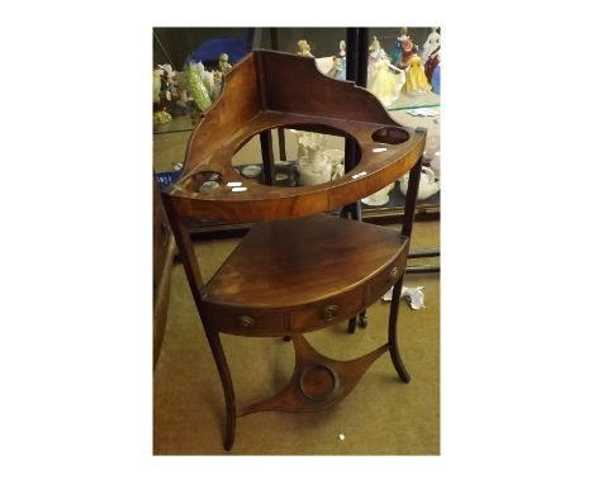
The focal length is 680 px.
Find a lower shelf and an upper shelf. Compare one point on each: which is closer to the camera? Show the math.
Lower shelf: at (316, 380), depth ≈ 185.9 cm
Upper shelf: at (298, 109), depth ≈ 166.3 cm
Compare the depths: 166.3 < 185.9
Closer: upper shelf
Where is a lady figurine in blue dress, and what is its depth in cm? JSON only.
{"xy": [340, 63], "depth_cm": 206.0}
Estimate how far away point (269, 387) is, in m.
1.943
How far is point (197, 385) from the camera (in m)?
1.964
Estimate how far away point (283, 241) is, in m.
1.675
